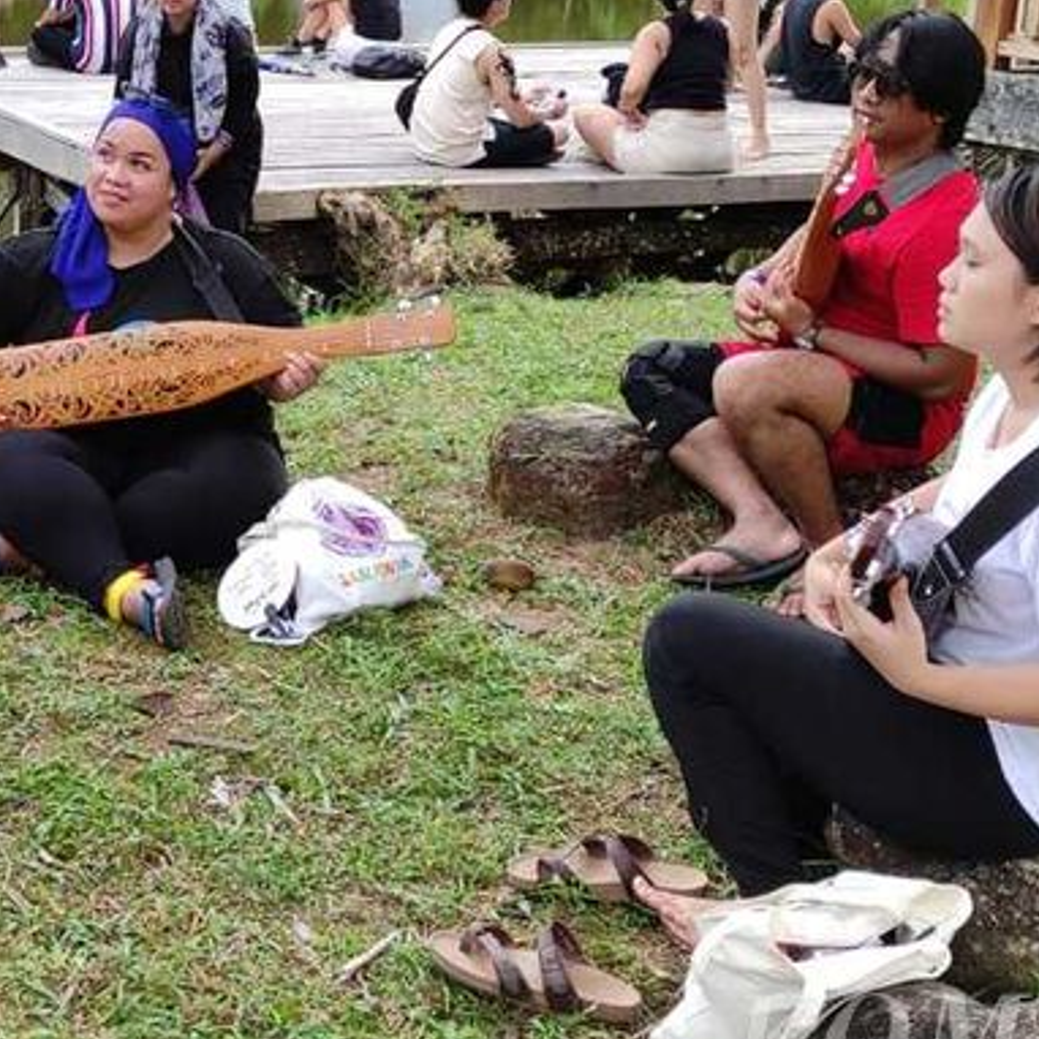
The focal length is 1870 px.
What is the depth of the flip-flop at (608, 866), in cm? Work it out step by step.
Endpoints: (513, 857), (710, 888)
True size ~ 32.4 cm
Size in pixels = sqrt((710 - 513)**2 + (888 - 857)**2) = 199 px
Depth = focal length * true size / size in pixels = 1870 * 32.4 / 199 = 304.5 cm
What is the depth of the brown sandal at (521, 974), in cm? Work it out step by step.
Endpoints: (427, 952), (636, 988)
True size ~ 31.0 cm
Size in pixels = sqrt((636 - 427)**2 + (988 - 952)**2) = 212 px
Depth = focal length * true size / size in pixels = 1870 * 31.0 / 212 = 273.4 cm
